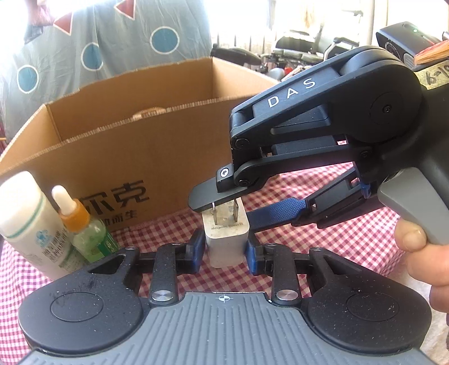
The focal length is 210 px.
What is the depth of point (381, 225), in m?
0.189
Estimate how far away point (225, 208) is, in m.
0.117
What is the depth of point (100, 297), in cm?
5.3
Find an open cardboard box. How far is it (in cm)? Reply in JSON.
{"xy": [140, 146], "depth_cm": 14.7}
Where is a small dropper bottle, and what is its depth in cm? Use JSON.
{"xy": [84, 224], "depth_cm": 12.6}
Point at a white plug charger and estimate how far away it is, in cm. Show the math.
Pixel: (226, 244)
Edges: (205, 237), (248, 230)
Size in the image = sqrt((248 - 205)^2 + (237 - 230)^2) = 44 px
Actual size ≈ 2.3 cm
Distance from the camera = focal length * actual size / size in the image = 210 * 2.3 / 44 = 11.0 cm
